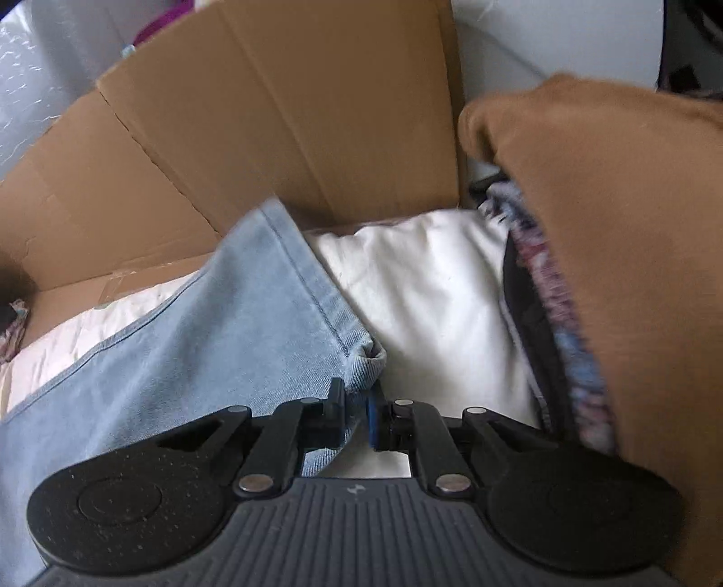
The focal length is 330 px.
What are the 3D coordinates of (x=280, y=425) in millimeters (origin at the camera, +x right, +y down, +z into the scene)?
(-20, 30, 81)

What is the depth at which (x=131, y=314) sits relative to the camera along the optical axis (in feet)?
0.92

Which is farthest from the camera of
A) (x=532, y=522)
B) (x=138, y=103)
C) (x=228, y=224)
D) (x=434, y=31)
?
(x=228, y=224)

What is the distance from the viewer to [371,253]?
227 mm

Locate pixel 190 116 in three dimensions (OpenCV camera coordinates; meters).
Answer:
(-0.122, -0.140, 0.192)

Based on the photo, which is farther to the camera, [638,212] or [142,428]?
[142,428]

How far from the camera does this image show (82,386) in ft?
0.78

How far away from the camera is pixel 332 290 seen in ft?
0.69

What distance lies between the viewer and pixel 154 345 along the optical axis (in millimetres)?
238

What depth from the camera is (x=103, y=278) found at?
14.57 inches

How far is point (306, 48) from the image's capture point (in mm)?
155

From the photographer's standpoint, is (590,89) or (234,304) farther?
(234,304)

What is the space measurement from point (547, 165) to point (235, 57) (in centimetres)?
19.1

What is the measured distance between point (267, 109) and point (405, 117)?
9.3 cm

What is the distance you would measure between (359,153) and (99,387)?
0.30 metres

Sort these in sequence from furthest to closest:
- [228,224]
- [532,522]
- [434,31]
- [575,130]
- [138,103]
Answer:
1. [228,224]
2. [138,103]
3. [434,31]
4. [575,130]
5. [532,522]

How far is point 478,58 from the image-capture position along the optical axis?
0.581ft

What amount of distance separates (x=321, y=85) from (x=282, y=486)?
0.699 ft

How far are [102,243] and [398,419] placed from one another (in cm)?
41.2

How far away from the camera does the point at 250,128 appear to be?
8.05 inches

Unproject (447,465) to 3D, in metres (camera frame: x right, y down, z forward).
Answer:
(0.019, 0.033, 0.064)

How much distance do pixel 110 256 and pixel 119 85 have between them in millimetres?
245

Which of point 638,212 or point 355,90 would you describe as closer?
point 638,212
